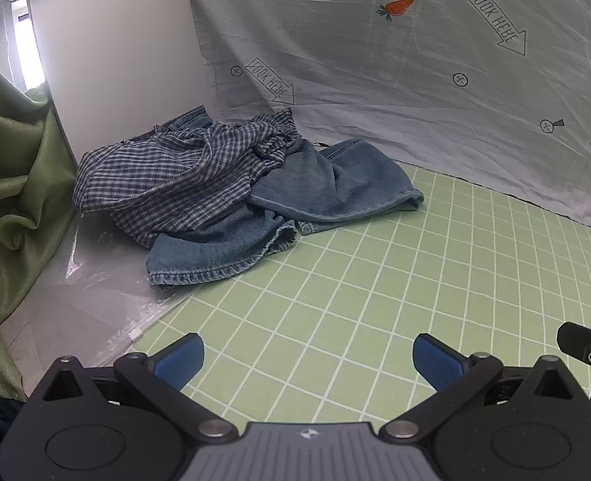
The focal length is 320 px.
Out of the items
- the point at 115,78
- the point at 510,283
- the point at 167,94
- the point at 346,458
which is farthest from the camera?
the point at 167,94

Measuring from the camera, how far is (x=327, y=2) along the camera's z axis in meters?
0.481

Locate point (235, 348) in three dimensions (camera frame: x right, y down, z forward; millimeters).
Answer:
(-63, 111, 314)

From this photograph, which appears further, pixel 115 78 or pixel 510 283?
pixel 115 78

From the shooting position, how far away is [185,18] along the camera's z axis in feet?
1.881

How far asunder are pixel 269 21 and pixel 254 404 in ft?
2.244

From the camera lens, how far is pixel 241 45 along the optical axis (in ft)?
2.025

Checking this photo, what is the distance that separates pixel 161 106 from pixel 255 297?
500mm

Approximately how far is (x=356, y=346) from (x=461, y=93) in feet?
1.685

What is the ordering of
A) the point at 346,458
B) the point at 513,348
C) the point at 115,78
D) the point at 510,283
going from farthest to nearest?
the point at 115,78 > the point at 510,283 > the point at 513,348 > the point at 346,458

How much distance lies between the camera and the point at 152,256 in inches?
14.95

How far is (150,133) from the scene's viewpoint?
58.2 centimetres

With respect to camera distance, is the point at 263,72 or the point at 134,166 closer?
the point at 134,166

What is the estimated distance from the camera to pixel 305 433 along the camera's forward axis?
0.186ft

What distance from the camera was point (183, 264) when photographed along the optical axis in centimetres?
36.2

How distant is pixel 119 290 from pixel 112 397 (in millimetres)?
345

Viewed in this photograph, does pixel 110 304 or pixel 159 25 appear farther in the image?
pixel 159 25

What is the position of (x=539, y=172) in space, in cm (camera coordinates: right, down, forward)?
(49.1, -14.7, 49.3)

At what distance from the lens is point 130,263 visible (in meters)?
0.413

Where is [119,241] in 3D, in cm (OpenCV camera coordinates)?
(-28.2, -0.2, 45.2)

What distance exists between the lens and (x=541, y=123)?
44.1cm

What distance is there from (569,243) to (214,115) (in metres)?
0.835

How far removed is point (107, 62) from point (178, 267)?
440 millimetres
